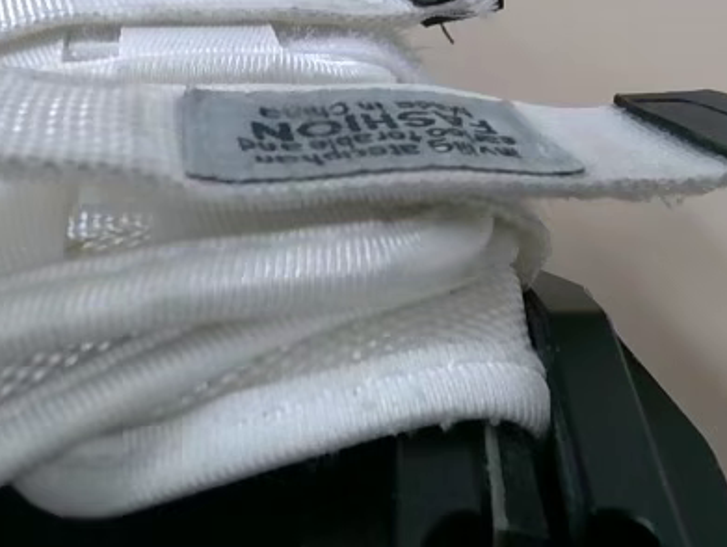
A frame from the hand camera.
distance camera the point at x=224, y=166 approx. 5.8 centimeters
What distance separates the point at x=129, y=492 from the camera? approx. 5.7 centimeters
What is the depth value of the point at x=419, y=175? approx. 6.0 centimeters
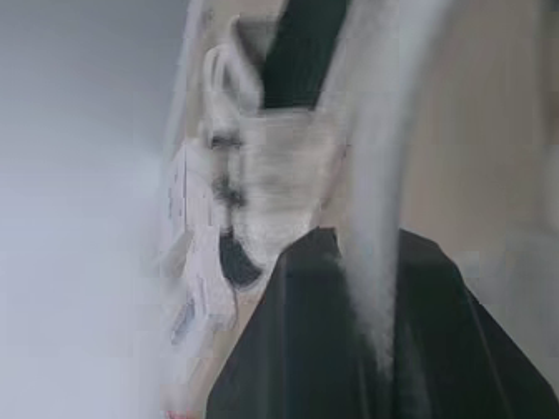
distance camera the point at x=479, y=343 approx. 6.4 centimeters
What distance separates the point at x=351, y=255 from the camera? approx. 7.4 centimeters
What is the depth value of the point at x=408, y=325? approx. 6.5 centimeters
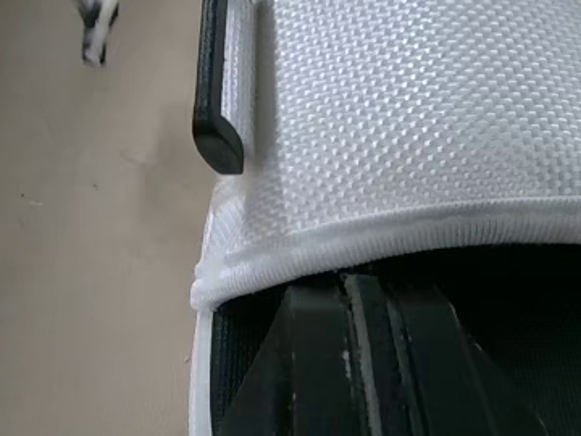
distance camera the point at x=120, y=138 approx. 13.8 centimeters
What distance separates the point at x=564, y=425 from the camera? approx. 8.7 centimeters
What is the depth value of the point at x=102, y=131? approx. 13.9 centimeters
